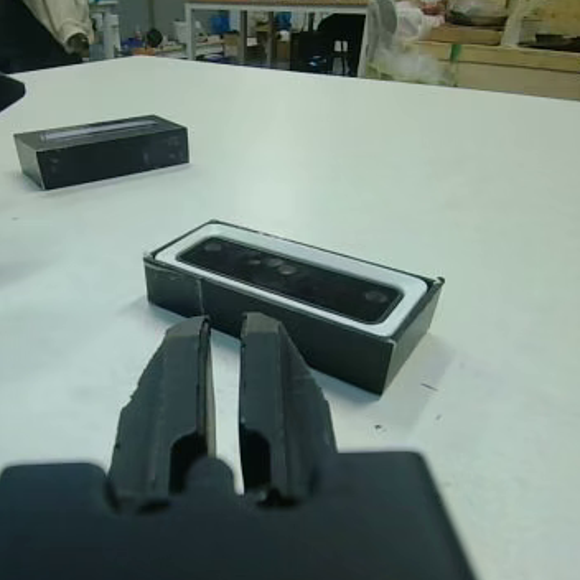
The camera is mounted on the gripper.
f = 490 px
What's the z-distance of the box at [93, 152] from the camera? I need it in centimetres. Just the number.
32.8

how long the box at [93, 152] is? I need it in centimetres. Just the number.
11.7

